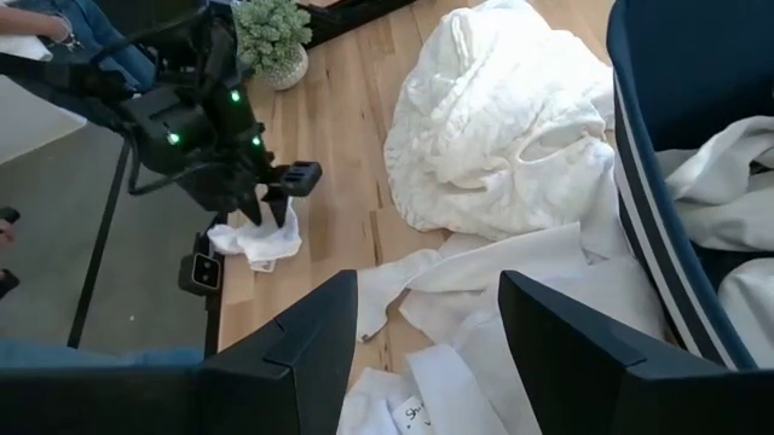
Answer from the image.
If I'm looking through this camera, how far away is the white cloth near (x=723, y=198)? Answer in inches.
Its depth is about 10.3 inches.
What lateral correction lines the TCP up with the white cloth near (x=723, y=198)? Answer in inches.
For the white cloth near (x=723, y=198): 8.4 inches right.
